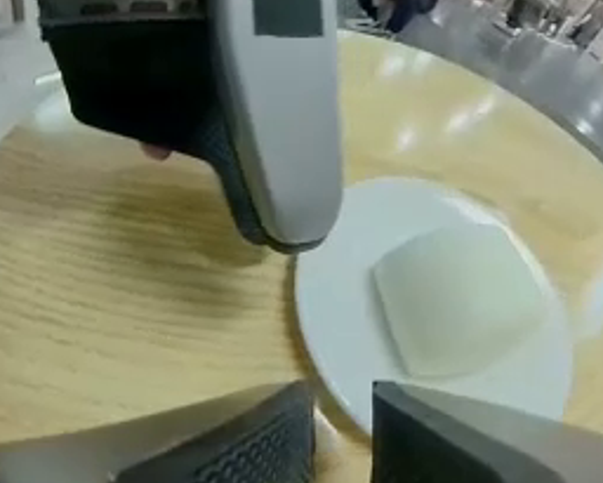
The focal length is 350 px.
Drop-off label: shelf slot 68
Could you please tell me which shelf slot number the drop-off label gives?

The label gives shelf slot 68.

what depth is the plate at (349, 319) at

About 13.6 cm.

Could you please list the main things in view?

A table, a plate, a pale squarish item, a grey-and-black device and gripper jaws

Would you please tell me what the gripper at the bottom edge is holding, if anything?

Nothing

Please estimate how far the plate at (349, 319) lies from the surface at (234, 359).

About 4.6 cm.

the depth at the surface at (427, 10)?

About 196.5 cm.

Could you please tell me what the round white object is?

A plate

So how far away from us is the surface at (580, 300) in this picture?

About 18.3 cm.

